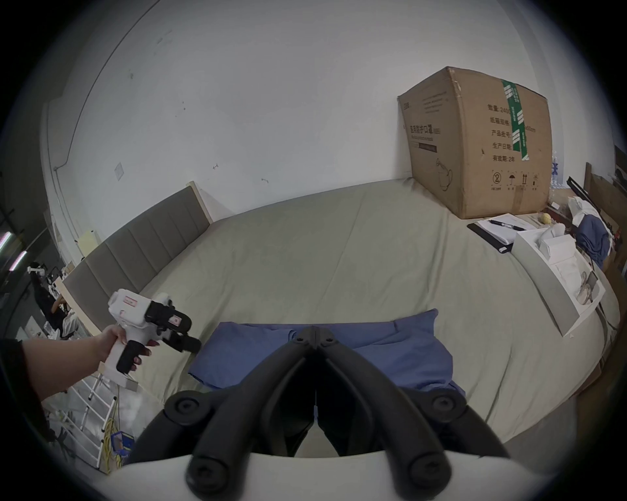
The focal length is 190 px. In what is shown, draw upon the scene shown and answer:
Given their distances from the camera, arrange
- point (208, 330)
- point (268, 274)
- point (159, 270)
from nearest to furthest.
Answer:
point (208, 330) < point (268, 274) < point (159, 270)

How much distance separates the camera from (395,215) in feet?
2.02

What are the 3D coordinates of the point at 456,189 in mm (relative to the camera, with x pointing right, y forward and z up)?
(487, 486, 211)

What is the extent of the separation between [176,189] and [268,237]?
3.972ft

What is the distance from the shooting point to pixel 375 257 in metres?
0.46

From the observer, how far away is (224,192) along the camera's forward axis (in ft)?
4.06

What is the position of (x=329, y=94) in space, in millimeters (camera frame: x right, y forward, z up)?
(93, 794, 872)

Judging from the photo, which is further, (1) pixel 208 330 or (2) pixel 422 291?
(1) pixel 208 330

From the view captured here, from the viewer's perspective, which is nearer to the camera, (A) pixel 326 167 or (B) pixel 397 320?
(B) pixel 397 320

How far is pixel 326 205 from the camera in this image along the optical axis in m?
0.87

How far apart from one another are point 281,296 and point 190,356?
27.6cm

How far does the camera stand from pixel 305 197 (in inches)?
43.45

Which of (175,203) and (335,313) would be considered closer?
(335,313)

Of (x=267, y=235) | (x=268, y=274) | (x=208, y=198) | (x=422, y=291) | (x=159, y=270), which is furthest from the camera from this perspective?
(x=208, y=198)

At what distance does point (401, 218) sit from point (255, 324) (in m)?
0.55

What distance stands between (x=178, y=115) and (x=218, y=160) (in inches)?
21.51

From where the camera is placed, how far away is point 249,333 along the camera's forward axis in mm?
343

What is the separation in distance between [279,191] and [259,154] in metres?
0.28

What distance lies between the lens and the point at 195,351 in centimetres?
30.8

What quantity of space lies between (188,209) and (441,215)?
1.49 meters

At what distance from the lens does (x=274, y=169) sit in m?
1.10

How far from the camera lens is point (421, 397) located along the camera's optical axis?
4.9cm

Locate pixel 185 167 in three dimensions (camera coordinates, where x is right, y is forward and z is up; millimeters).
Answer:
(-1010, 1145, 657)
